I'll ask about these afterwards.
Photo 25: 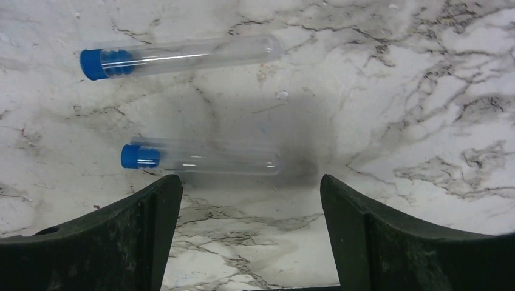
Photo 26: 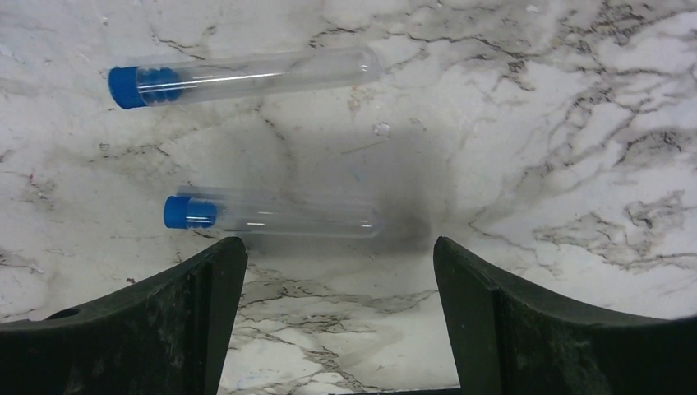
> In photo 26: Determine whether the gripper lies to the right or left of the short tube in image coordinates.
right
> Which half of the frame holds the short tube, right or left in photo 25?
left
